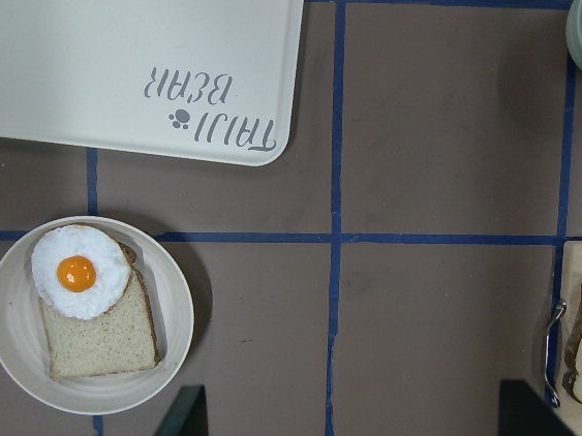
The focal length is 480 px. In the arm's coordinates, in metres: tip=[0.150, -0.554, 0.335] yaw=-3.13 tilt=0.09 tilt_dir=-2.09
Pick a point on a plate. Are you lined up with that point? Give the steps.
Plate: pixel (17, 331)
Where the gripper would land: (313, 264)
Gap right in the picture ≈ -0.300 m
Gap up in the picture ≈ -0.058 m
Picture right, in the arm's axes = (cos(yaw), sin(yaw)) = (cos(-3.13), sin(-3.13)) = (-1.000, -0.012)
Picture up, in the arm's axes = (-sin(yaw), cos(yaw)) = (0.012, -1.000)
Move = gap right × picture right + gap up × picture up = -0.300 × (-1.000, -0.012) + (-0.058) × (0.012, -1.000) = (0.299, 0.062) m
New position = tip + move = (0.150, -0.554) + (0.299, 0.062) = (0.449, -0.492) m
Length of the move = √(0.299² + 0.062²) = 0.305 m
Lined up (within 0.02 m)? 0.305 ≥ 0.02, so no
